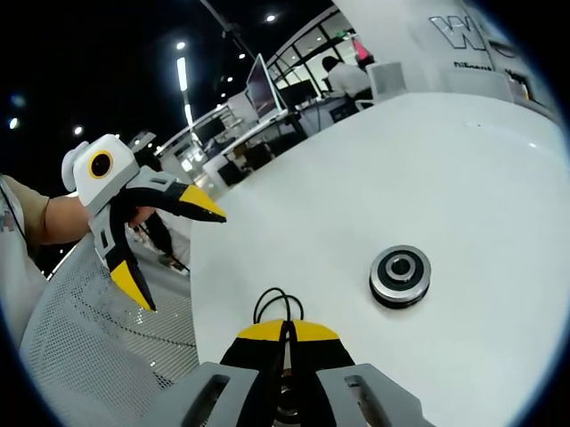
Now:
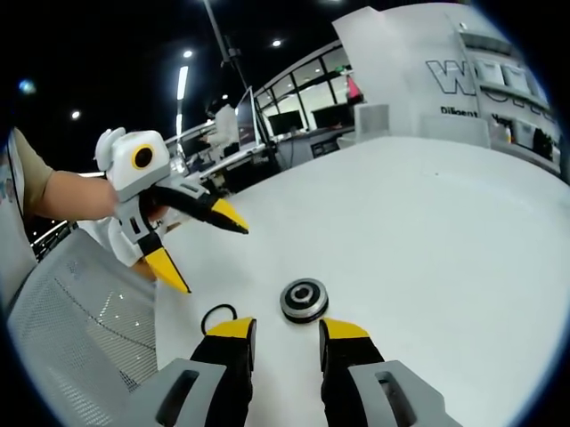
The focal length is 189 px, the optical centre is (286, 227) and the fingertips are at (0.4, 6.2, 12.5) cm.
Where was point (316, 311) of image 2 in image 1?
[418, 293]
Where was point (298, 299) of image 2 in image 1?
[396, 275]
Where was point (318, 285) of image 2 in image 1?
[419, 255]
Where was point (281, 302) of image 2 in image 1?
[372, 278]
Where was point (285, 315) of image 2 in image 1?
[375, 296]
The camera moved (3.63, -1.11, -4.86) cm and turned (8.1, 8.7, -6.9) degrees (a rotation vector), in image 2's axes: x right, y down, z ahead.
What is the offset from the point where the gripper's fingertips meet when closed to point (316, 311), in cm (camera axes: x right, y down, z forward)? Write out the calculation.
In image 1: (418, 293)
Lens distortion: too large to triangulate
Depth by eye ≈ 14.0 cm
Right of the camera ≈ 2.4 cm
Down from the camera ≈ 6.8 cm
Offset = (right, down, depth) − fingertips = (2.4, 6.8, 14.0) − (0.4, 6.2, 12.5) = (2.0, 0.6, 1.5) cm
Would the fingertips close on that exact spot? maybe
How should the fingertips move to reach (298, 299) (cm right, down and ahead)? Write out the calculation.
In image 1: (396, 275)
Lens distortion: too large to triangulate
Depth by eye ≈ 15.0 cm
Right of the camera ≈ 1.0 cm
Down from the camera ≈ 6.1 cm
Offset = (right, down, depth) − fingertips = (1.0, 6.1, 15.0) − (0.4, 6.2, 12.5) = (0.6, -0.1, 2.5) cm
Would the fingertips close on that exact spot? no
